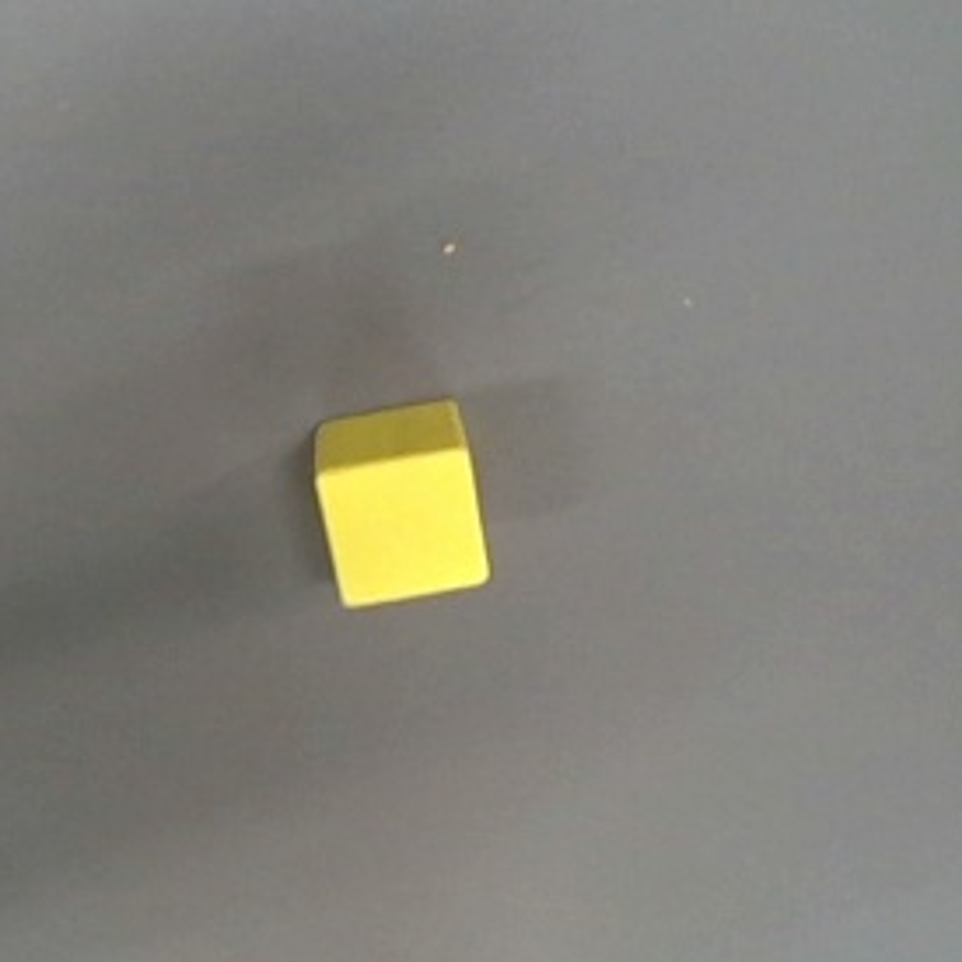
Prompt: I'd like to know the width of the yellow block located at (x=400, y=498).
A: 0.026m
B: 0.049m
Response: B

Prompt: What's the range from the camera to the yellow block located at (x=400, y=498)?
A: 0.432m
B: 0.244m
C: 0.137m
D: 0.077m
Response: A

